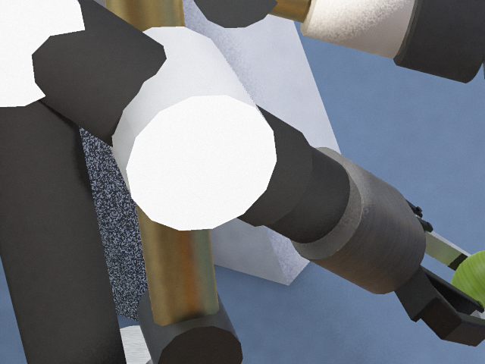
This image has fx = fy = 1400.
Is the spot at pixel (305, 274) more than 4 meters from where the picture was taken?

No.

how far away is the spot at pixel (127, 315) from the spot at pixel (64, 136)
Report lengths in meters.

They're about 1.99 meters apart.

I'd like the distance from the camera to the spot at pixel (127, 315). Report lengths in meters.

I'd estimate 2.69 meters.

Please give distance of the spot at pixel (456, 112) from the spot at pixel (350, 249). Report lengths in meters.

Roughly 2.16 meters.

how far away is the spot at pixel (145, 353) from the spot at pixel (111, 271)
Report lengths in meters.

1.35 meters

Which is farther out, the spot at pixel (456, 112) or the spot at pixel (64, 136)?

The spot at pixel (456, 112) sits farther back.

What depth would a depth sensor at the camera report for the spot at pixel (145, 353) in meters?

I'd estimate 1.27 meters.

How far from the camera would you say the spot at pixel (111, 271) is in meters?

Roughly 2.61 meters from the viewpoint.

